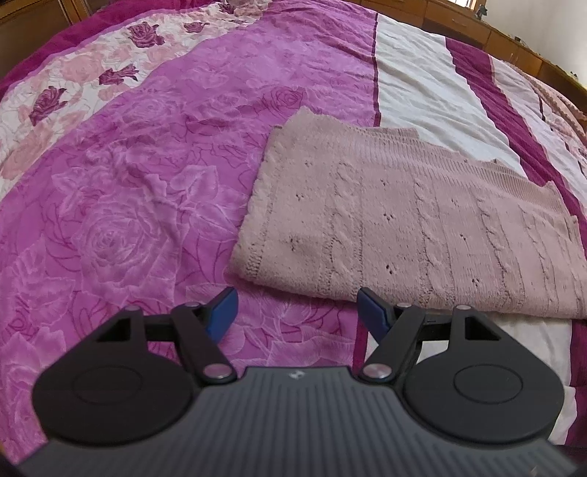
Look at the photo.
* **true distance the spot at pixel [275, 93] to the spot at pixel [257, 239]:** 25.1 centimetres.
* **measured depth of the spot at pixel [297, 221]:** 20.9 centimetres.
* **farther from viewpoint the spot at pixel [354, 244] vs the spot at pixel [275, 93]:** The spot at pixel [275, 93].
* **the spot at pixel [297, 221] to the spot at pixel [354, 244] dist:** 4.7 centimetres.
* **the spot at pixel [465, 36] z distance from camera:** 154.1 centimetres.
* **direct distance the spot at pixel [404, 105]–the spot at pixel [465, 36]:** 216.4 centimetres.
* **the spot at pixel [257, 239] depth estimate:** 18.7 centimetres.
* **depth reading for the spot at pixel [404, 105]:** 41.4 centimetres.
